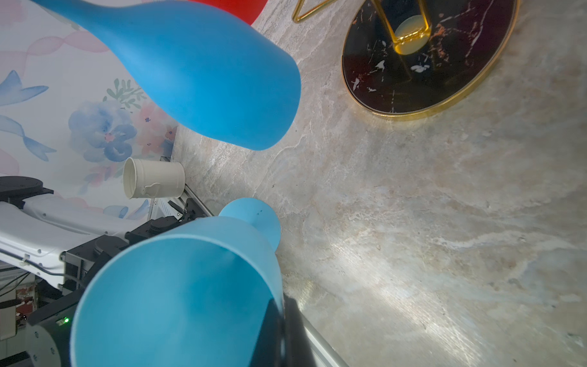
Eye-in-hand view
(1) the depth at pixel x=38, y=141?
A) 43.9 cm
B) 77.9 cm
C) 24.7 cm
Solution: A
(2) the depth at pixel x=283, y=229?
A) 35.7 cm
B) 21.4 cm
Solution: A
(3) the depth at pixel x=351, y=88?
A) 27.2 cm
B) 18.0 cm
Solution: A
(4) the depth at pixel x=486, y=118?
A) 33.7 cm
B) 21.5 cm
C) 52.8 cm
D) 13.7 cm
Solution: B
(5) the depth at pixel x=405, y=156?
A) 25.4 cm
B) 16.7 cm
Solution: A
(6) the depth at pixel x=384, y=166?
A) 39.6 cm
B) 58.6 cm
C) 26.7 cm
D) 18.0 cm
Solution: C
